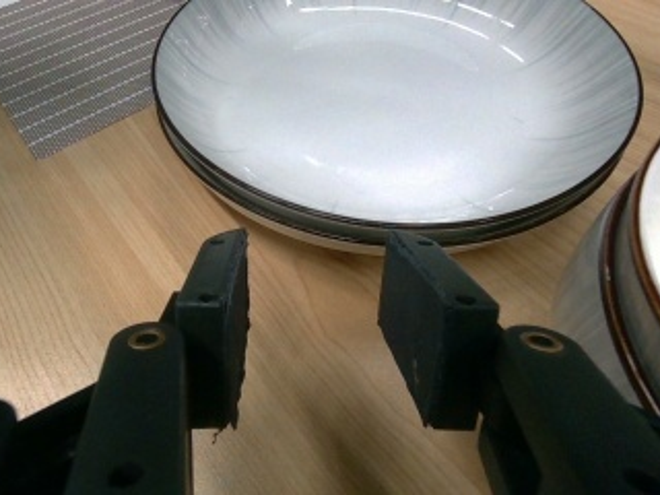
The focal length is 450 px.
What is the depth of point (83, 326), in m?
0.154
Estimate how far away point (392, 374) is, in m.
0.140
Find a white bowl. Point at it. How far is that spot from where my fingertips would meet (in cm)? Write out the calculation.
Where the fingertips would meet: at (307, 273), depth ≈ 11.2 cm
White bowl: at (432, 116), depth ≈ 19.0 cm
Ahead = object depth - fingertip depth = 19.0 - 11.2 = 7.8 cm
Right of the fingertips ≈ 5.9 cm
Down from the fingertips ≈ -6.2 cm
Distance = √(ahead² + right² + down²) = √(7.8² + 5.9² + (-6.2)²) = 11.6 cm
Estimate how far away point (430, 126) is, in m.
0.186
